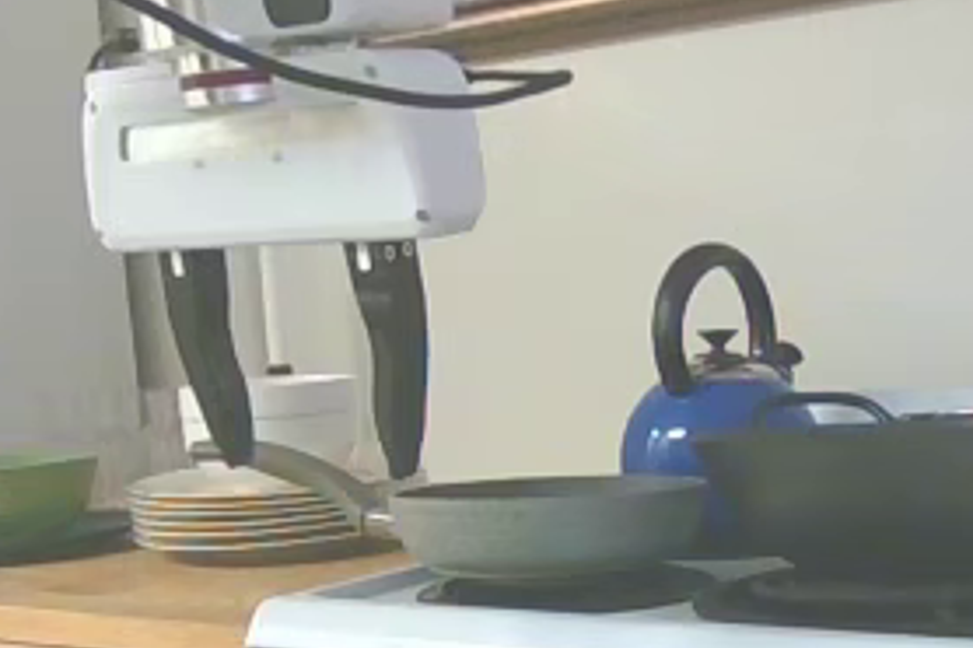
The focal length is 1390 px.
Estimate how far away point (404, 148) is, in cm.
53.0
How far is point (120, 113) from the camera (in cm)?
60.0
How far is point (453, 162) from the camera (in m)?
0.538
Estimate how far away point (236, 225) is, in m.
0.584
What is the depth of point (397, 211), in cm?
54.2
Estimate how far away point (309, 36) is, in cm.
52.5
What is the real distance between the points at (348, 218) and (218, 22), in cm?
8.6
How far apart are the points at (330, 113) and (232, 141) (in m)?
0.056
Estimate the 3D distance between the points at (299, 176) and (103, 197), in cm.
11.8
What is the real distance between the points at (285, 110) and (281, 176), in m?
0.026
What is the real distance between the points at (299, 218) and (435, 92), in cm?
8.2
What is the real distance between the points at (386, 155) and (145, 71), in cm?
13.5
